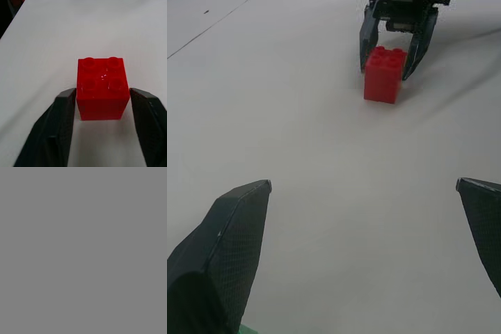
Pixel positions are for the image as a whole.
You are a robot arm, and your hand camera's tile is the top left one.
How much is the width of the red cube at [102, 89]?
0.033 m.
What distance is the red cube at [102, 89] from the camera at?
0.087 m.
